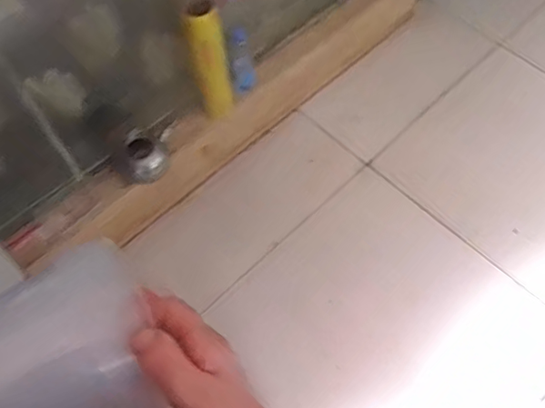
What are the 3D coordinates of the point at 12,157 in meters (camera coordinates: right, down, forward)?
(-0.652, -0.114, 1.335)

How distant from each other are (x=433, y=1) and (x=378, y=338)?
1352mm

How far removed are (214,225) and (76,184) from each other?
395mm

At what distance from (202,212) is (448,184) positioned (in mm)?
809

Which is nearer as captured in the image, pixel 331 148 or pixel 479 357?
pixel 479 357

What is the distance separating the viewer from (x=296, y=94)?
174.2 centimetres

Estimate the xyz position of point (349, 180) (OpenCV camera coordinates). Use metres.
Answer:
(0.253, -0.075, 1.655)

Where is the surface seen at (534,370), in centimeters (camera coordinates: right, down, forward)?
(73.3, 46.6, 137.2)

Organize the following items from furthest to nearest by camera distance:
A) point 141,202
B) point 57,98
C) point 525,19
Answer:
point 525,19 > point 141,202 > point 57,98

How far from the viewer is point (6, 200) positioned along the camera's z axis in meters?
1.428

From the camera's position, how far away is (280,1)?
5.638 ft

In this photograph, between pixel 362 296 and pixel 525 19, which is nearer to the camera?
pixel 362 296

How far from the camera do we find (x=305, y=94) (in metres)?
1.768

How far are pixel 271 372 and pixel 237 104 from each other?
31.15 inches

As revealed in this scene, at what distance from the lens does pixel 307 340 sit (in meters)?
1.493

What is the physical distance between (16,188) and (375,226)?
103.1cm

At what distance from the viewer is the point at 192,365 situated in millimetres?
321

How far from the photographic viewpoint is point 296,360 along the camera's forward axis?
4.817 feet

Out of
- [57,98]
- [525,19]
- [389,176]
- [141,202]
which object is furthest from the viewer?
[525,19]

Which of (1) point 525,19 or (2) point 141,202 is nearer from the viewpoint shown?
(2) point 141,202

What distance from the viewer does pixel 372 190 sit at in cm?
164.3

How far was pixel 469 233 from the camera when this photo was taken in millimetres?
1575

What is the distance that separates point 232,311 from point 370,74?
3.219 feet
